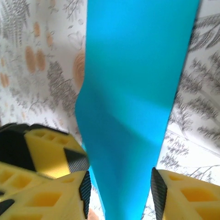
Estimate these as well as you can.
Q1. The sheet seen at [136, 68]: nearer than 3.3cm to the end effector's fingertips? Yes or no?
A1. no

